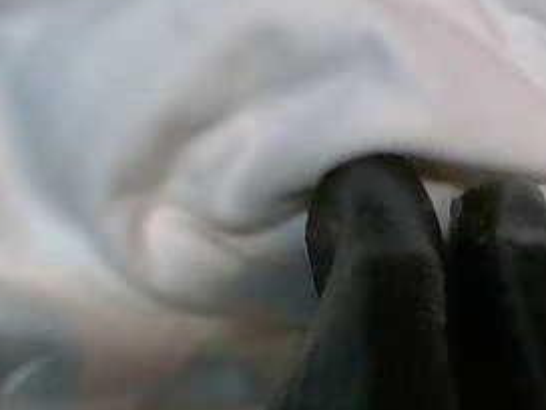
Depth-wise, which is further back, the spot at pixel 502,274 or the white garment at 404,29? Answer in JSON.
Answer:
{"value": "white garment at 404,29"}
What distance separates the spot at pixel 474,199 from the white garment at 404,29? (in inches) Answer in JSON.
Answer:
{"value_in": 1.1}
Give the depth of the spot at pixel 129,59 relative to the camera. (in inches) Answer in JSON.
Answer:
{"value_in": 4.2}
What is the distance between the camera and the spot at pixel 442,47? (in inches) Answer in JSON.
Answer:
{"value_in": 4.1}
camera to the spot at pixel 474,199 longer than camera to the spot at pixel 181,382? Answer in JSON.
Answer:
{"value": false}
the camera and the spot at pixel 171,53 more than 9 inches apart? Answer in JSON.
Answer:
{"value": false}
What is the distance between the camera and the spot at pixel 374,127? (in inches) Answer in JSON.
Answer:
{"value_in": 3.7}
